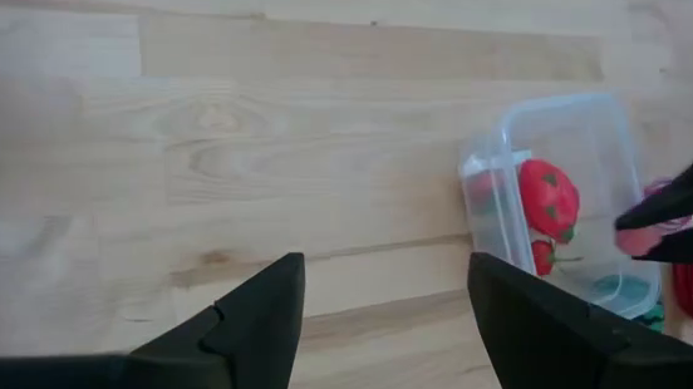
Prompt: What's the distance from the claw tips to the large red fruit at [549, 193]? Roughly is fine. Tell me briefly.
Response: My estimate: 28 cm.

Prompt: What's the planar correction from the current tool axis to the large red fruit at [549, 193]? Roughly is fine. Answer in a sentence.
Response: It's 15 cm to the right and 5 cm down.

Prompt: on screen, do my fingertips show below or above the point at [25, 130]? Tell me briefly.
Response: The fingertips appear below the point at [25, 130] in the photo.

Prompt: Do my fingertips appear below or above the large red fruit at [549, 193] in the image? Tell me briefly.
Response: The fingertips appear below the large red fruit at [549, 193] in the image.

